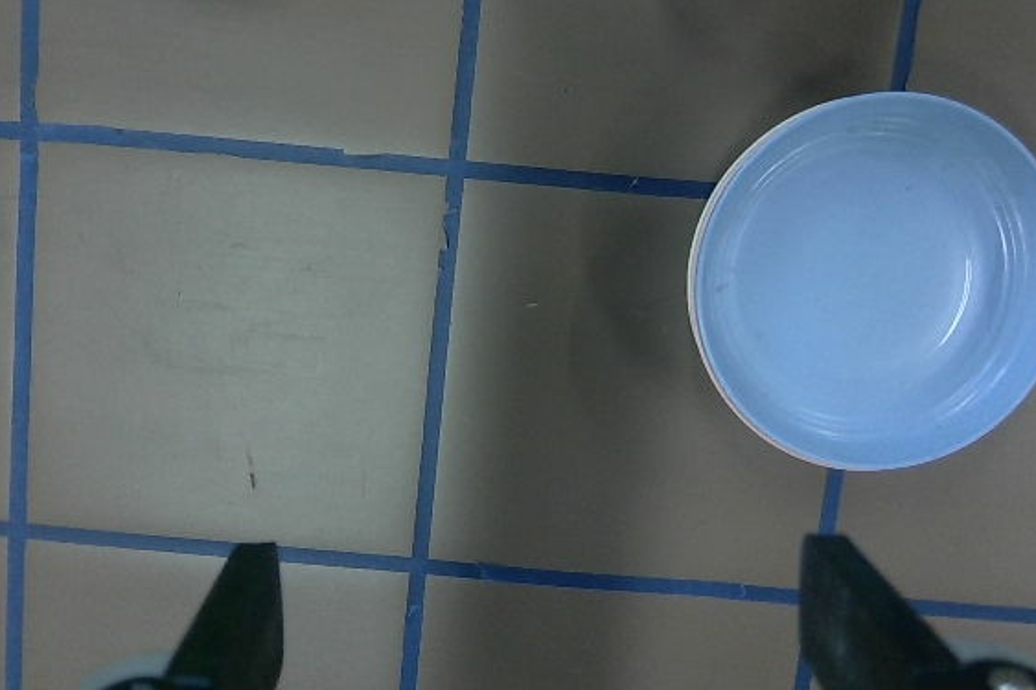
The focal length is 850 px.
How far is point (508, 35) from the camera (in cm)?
47.8
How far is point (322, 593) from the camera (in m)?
0.520
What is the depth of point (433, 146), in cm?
48.5
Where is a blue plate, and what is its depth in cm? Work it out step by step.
Position in the image: (871, 262)
Edge pixels: (870, 96), (870, 468)
Apparent size = 468 - 96 = 372 px
Real size ≈ 20.4 cm
Depth = focal length * real size / apparent size = 850 * 20.4 / 372 = 46.6 cm
